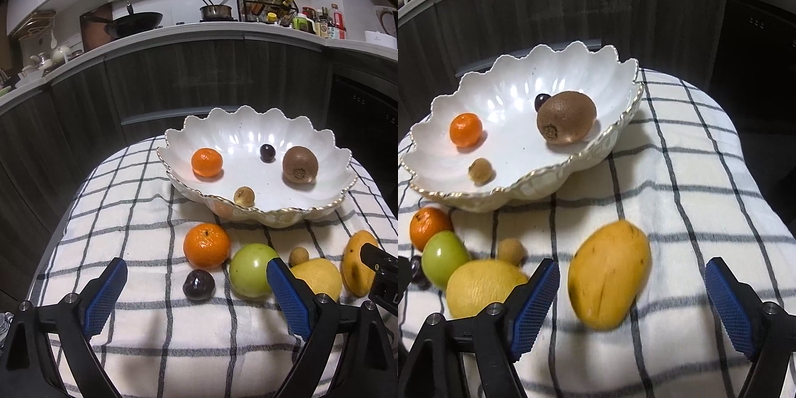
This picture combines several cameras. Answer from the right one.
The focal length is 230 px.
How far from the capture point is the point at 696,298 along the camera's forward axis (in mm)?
149

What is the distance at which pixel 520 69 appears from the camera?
0.32 metres

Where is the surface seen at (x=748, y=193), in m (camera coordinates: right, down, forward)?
(0.149, -0.005, 0.196)

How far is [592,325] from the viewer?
0.14 metres

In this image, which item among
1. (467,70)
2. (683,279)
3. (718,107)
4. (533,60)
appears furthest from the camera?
(467,70)

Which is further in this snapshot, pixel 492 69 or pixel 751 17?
pixel 751 17

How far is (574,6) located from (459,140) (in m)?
0.62

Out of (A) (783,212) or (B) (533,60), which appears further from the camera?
(A) (783,212)

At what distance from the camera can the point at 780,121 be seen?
0.39 meters

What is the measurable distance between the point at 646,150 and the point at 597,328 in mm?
180

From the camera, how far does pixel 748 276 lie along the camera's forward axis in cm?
15.1

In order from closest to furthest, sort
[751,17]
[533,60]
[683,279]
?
[683,279] < [533,60] < [751,17]

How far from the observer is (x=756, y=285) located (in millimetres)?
144

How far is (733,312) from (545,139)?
8.77 inches

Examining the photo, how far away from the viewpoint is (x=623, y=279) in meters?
0.14

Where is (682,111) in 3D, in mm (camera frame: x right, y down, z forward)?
(110, -117, 281)

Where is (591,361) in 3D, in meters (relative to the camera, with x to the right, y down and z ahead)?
(-0.008, 0.111, 0.132)

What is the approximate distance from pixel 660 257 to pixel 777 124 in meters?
0.48

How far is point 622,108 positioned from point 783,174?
43.7 cm

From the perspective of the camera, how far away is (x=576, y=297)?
0.14m

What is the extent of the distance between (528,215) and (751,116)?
2.009 feet

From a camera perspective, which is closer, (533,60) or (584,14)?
(533,60)

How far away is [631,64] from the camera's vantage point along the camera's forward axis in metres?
0.23
